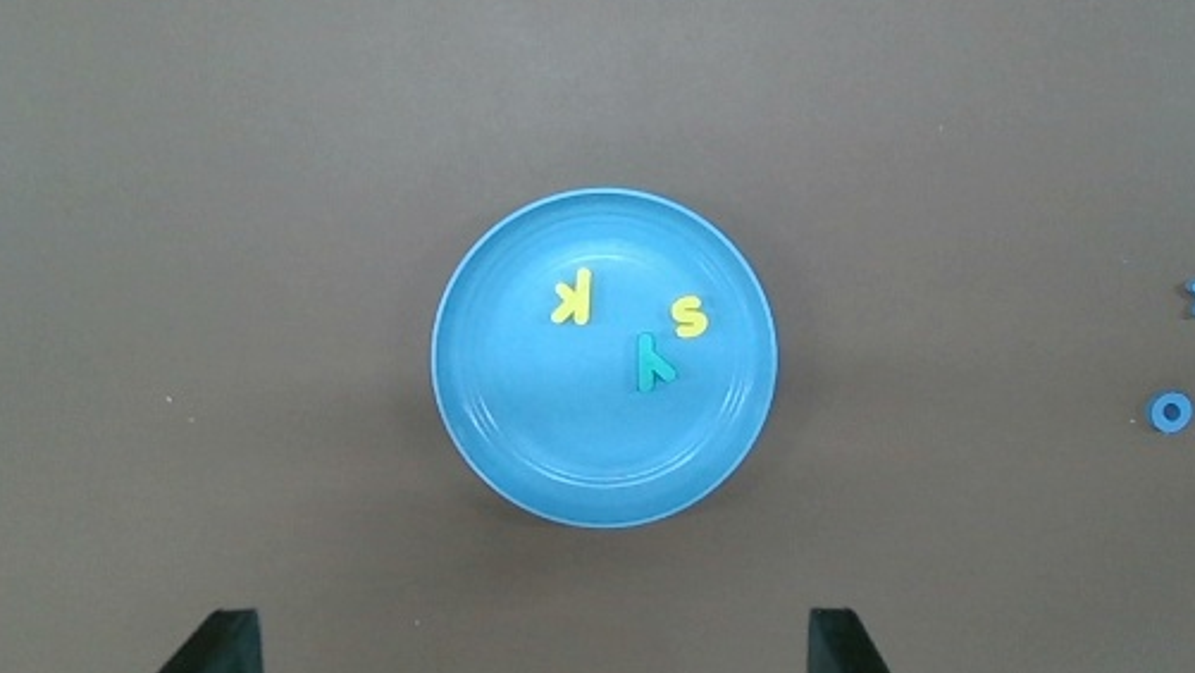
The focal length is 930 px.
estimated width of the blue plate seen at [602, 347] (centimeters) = 19.6
